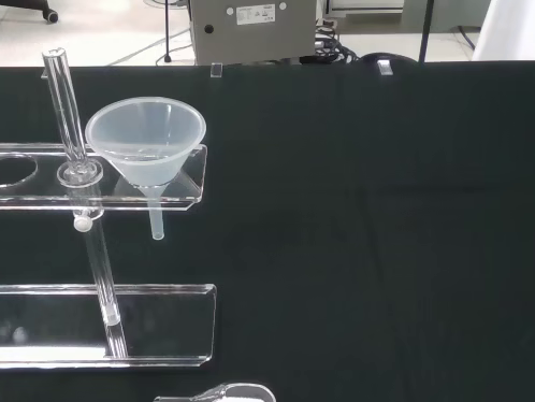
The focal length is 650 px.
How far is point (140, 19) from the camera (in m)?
2.81
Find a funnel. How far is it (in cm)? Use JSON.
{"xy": [148, 134], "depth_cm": 52.8}
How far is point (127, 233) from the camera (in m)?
0.75
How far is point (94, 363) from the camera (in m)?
0.61
